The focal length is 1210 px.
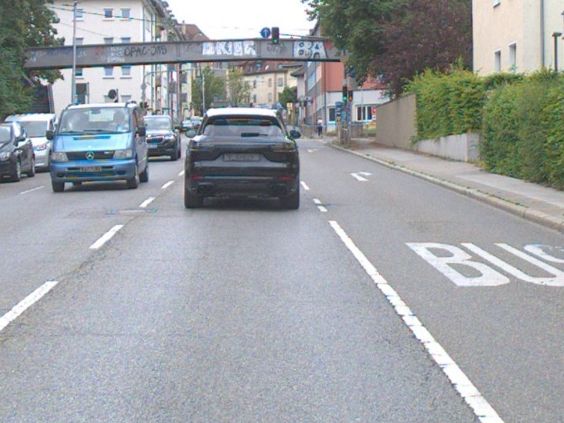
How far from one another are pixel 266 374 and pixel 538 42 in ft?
110

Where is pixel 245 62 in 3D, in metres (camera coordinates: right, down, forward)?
(-2.34, -9.06, 76.94)

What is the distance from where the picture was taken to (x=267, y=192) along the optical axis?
64.6ft

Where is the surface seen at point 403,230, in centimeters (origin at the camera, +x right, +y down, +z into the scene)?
(170, 26, 1702)

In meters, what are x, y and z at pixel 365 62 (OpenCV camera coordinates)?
(3.98, -6.75, 57.20)

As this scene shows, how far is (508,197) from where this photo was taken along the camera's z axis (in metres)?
21.9

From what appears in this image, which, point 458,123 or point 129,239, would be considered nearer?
point 129,239

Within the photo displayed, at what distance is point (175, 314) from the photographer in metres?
9.57

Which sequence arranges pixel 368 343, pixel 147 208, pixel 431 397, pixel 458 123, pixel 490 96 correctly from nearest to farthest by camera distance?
pixel 431 397 < pixel 368 343 < pixel 147 208 < pixel 490 96 < pixel 458 123

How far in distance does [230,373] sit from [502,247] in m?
8.14

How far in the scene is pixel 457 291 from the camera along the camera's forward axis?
433 inches

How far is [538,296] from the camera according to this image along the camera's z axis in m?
10.5

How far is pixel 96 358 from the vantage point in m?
7.70

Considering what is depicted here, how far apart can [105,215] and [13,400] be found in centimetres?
1305

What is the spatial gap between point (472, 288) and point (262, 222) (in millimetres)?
7324

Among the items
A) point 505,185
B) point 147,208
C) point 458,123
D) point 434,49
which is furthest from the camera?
point 434,49

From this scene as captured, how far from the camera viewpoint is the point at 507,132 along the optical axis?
2875 cm

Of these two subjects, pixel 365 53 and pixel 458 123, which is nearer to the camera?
pixel 458 123

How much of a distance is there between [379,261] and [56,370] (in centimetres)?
641

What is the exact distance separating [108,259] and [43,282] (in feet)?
6.53

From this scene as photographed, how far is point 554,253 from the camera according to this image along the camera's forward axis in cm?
1422

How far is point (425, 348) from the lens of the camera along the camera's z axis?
819 cm

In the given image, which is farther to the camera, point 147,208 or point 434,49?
point 434,49
